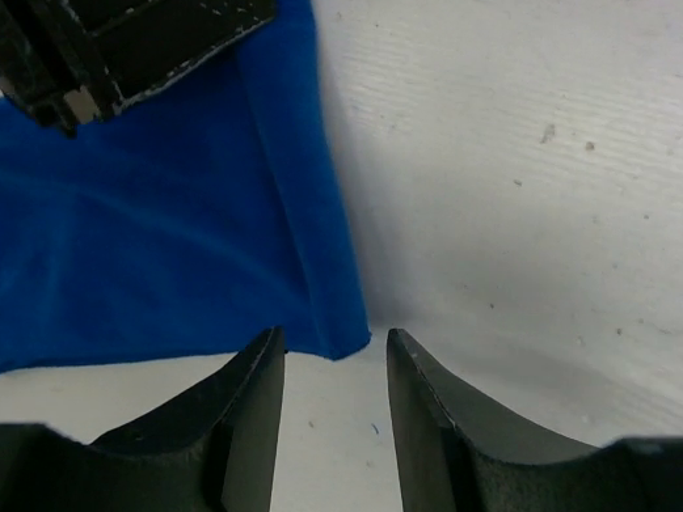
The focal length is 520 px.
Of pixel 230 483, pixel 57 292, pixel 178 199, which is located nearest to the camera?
pixel 230 483

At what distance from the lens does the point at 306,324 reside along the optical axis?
0.22 metres

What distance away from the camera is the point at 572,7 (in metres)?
0.18

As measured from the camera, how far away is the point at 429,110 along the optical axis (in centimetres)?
20.4

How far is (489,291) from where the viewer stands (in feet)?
0.67

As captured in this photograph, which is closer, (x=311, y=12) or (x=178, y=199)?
(x=311, y=12)

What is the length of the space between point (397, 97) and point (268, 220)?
0.07 metres

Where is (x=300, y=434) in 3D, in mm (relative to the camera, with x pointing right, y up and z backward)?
(-19, -85, -243)

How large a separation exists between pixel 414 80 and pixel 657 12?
0.273 feet

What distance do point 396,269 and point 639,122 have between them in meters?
0.10

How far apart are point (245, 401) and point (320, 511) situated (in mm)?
182

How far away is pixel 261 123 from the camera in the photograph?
0.21m

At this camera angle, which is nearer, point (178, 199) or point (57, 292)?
point (178, 199)

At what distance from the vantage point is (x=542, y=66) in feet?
0.61

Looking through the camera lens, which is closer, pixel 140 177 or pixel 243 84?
pixel 243 84

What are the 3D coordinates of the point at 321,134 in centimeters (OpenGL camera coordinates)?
(-0.8, 4.9, -21.0)

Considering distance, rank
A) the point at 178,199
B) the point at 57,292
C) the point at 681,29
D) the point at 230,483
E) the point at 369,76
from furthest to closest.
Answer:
the point at 57,292, the point at 178,199, the point at 369,76, the point at 681,29, the point at 230,483

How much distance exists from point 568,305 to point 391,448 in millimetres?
98

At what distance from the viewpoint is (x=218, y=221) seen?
0.754 ft

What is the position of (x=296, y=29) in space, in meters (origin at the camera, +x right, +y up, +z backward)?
(-0.018, 0.091, -0.210)

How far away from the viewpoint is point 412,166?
20.9cm

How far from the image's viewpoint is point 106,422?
0.29m

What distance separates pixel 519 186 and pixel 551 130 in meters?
0.02
